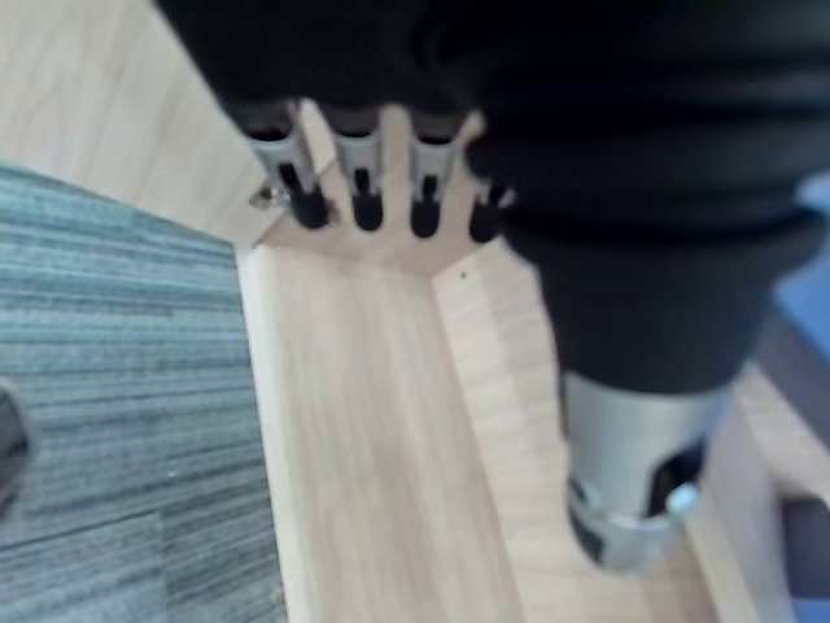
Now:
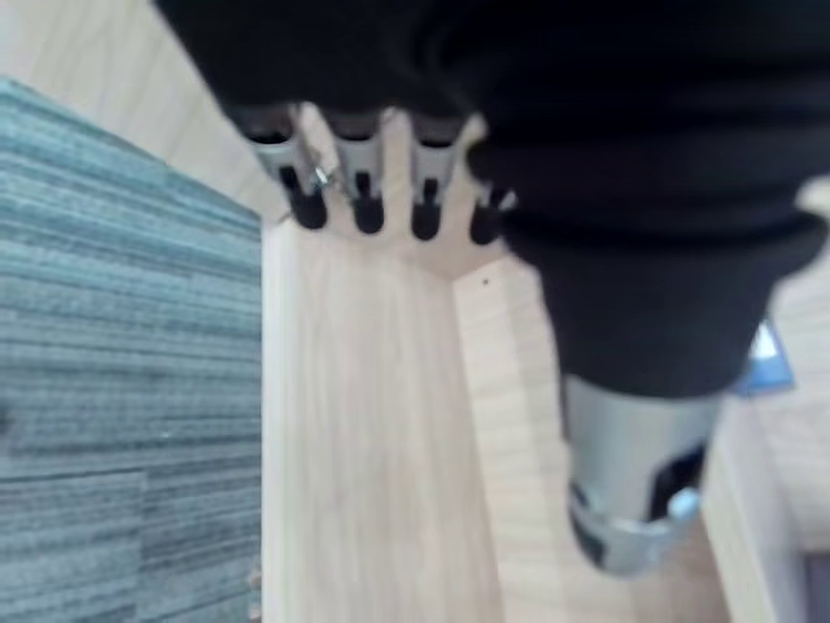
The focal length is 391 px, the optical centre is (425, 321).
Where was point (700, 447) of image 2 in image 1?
on the gripper
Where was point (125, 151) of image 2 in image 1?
[87, 197]
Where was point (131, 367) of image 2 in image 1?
[128, 414]
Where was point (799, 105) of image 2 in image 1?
on the gripper
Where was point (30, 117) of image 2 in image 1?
out of view
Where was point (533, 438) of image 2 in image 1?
[526, 421]
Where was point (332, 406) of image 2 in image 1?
[330, 421]
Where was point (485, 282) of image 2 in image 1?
[463, 275]
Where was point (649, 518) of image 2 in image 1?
on the gripper
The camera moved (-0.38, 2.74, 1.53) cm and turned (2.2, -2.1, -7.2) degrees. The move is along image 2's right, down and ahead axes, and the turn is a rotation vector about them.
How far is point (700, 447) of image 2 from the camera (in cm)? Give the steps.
Same point in image 1: it moves with the camera, so can't triangulate
Estimated depth ~ 4.6 cm
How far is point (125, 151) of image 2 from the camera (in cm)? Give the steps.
Same point in image 1: (87, 197)
Lens distortion: small
Without the rotation = (87, 197) rotated by (-2.2, 2.1, 7.2) degrees = (132, 178)
Parallax in y = 178 - 151 = 27 px
Pixels from centre = 178 - 321 = -143 px
Depth = (focal length * move down - pixels from centre * move ahead) / parallax = (391 * 2.74 - (-143) * 1.53) / 27 = (1071.34 - (-218.79)) / 27 = 1290.13 / 27 = 47.8 cm
